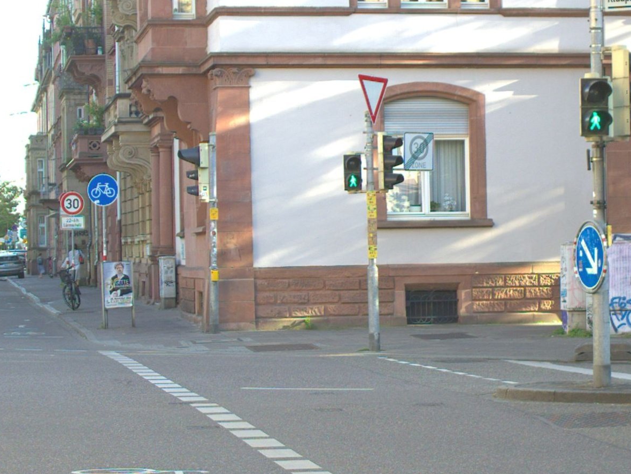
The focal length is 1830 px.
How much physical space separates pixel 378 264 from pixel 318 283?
1148mm

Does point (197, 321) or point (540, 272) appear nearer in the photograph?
point (540, 272)

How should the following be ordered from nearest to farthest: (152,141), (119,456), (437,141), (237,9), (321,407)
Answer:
1. (119,456)
2. (321,407)
3. (437,141)
4. (237,9)
5. (152,141)

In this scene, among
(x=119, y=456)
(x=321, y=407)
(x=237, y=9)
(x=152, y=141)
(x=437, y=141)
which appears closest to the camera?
(x=119, y=456)

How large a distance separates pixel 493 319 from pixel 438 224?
1.98 m

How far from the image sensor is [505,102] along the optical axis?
33290 mm

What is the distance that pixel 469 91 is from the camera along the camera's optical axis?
33186 mm

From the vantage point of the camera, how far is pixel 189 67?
33.8 meters

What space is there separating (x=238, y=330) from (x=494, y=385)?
12.7 metres

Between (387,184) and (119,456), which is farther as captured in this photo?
(387,184)

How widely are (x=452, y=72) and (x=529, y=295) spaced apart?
13.9ft

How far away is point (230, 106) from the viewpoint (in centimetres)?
3309

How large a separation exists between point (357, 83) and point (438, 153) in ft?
16.2

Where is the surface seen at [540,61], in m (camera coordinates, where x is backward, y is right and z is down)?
(-33.22, 4.07, -3.15)

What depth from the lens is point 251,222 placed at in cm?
3234

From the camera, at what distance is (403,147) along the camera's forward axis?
27.3m

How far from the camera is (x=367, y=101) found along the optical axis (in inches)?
1293

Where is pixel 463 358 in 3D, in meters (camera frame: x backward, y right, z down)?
(-26.03, 2.10, 1.71)

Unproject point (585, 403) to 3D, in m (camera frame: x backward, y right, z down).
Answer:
(-16.74, 2.47, 1.50)

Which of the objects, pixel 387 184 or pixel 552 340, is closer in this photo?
pixel 552 340

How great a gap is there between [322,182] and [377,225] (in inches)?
49.1

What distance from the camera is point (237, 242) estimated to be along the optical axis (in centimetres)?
3226

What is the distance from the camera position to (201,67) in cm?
3377
